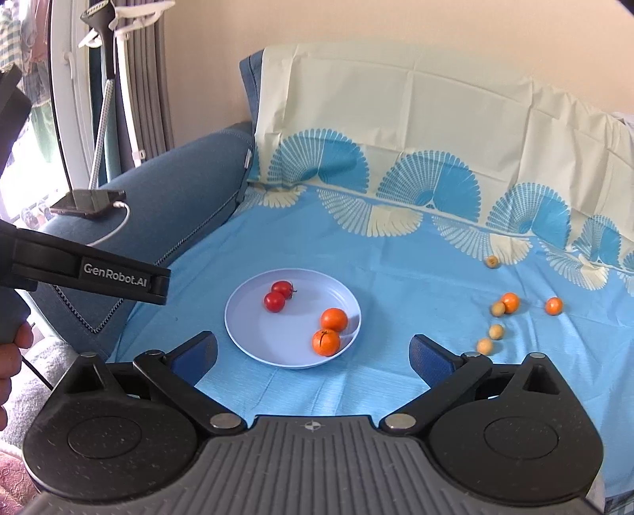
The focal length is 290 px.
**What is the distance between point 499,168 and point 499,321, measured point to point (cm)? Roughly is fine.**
around 41cm

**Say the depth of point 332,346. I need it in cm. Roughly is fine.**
around 37cm

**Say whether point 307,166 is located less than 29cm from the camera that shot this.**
no

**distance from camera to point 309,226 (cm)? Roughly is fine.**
around 64cm

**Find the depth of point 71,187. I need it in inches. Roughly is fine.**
around 34in

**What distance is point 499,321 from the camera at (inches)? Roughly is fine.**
around 17in

